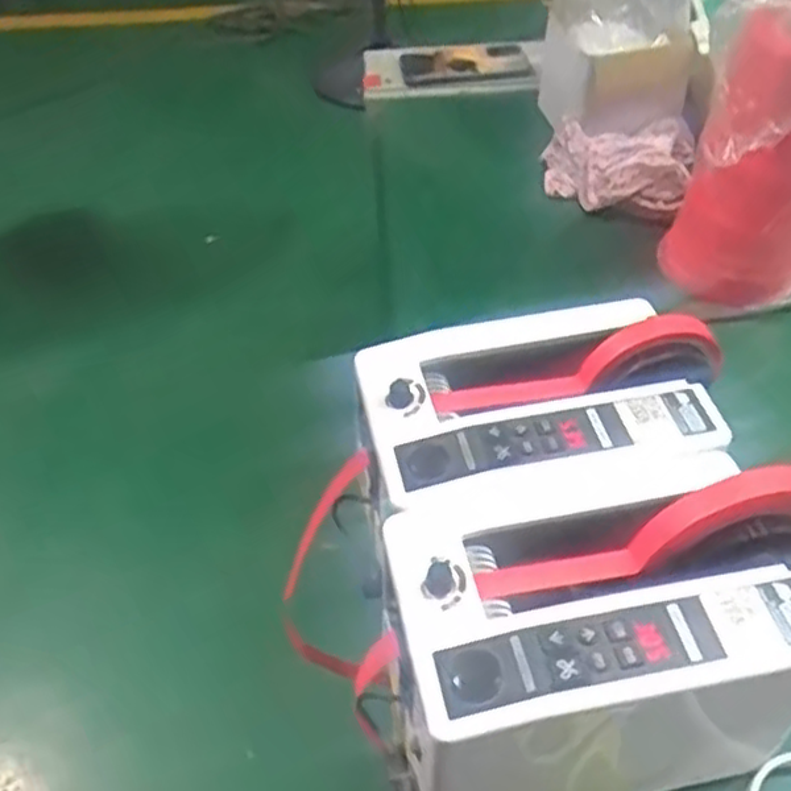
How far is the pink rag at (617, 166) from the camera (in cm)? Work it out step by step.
Opposite edges: (540, 158), (695, 151)
Actual span ~ 16.7 cm
Span in pixels = sqrt((695 - 540)**2 + (158 - 151)**2) = 155 px
Focal length ~ 840 px
Depth = focal length * actual span / span in pixels = 840 * 16.7 / 155 = 90.5 cm
